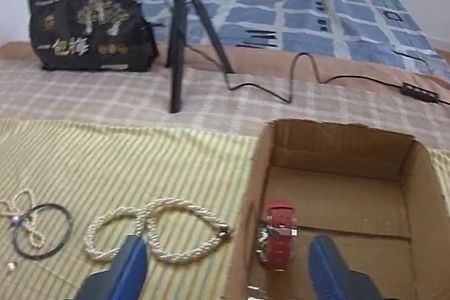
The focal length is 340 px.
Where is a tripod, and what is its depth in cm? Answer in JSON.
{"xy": [174, 43], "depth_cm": 45.2}
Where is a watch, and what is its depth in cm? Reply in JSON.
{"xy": [280, 224], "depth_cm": 25.3}
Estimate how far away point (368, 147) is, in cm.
34.1
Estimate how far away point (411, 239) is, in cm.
29.3
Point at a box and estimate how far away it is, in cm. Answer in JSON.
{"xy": [363, 186], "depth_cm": 34.7}
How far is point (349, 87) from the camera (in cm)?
52.0
